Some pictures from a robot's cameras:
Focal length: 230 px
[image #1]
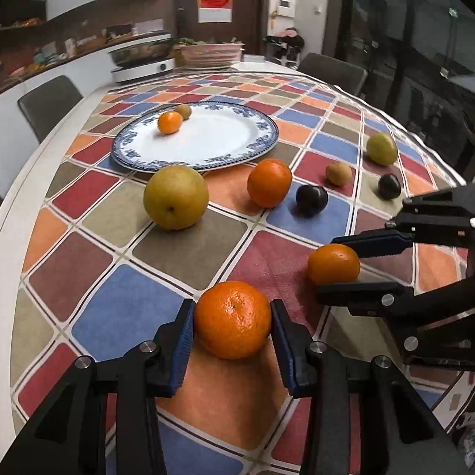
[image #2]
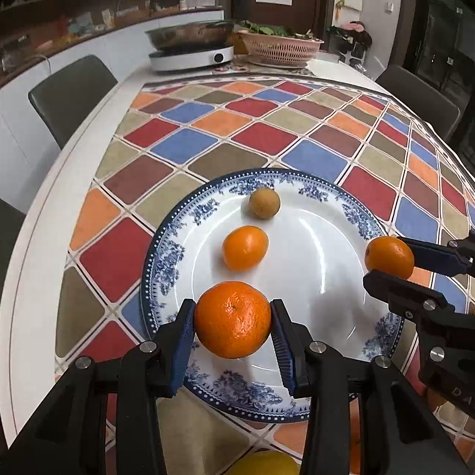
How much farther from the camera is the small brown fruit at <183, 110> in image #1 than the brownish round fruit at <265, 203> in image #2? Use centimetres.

10.1

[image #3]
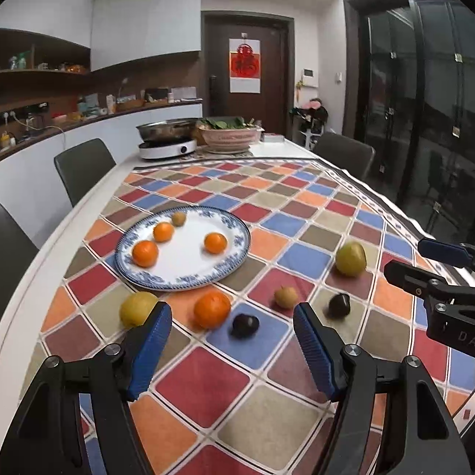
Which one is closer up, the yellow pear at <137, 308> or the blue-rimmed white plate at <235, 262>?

yellow pear

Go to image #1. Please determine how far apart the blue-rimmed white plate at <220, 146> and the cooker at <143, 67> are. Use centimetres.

62.5

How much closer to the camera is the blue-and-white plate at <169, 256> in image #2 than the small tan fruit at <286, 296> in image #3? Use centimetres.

7.2

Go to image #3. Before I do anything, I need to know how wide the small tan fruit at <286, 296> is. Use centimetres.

2.9

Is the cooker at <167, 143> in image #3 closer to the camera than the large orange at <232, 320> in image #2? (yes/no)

no

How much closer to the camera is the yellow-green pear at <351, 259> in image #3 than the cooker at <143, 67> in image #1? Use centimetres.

25.1

